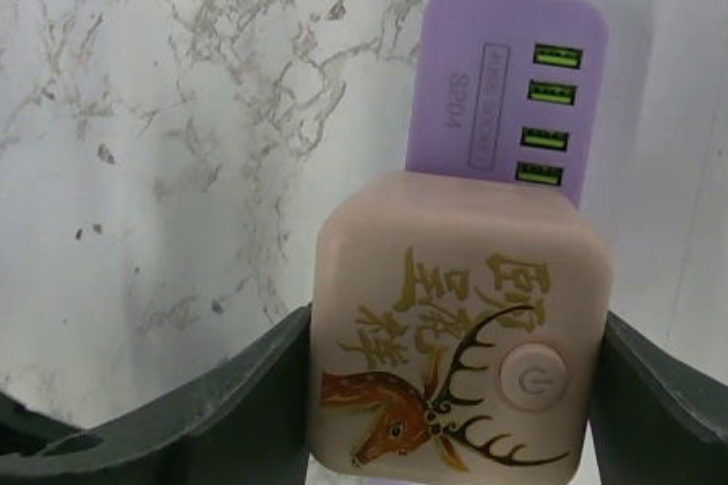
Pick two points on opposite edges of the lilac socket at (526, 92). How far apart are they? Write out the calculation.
Physical size ≈ 4.9 cm
Opposite edges: (417, 74), (597, 105)
Apparent size = √((597 − 417)² + (105 − 74)²) = 183 px
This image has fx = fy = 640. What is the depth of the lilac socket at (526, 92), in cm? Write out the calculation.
Depth = focal length × physical size / apparent size = 640 × 4.9 / 183 = 17.1 cm
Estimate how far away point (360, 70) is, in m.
0.221
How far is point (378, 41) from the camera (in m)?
0.217
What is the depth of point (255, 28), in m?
0.234
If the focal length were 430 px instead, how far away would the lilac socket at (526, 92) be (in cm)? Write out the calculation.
Depth = focal length × physical size / apparent size = 430 × 4.9 / 183 = 11.5 cm
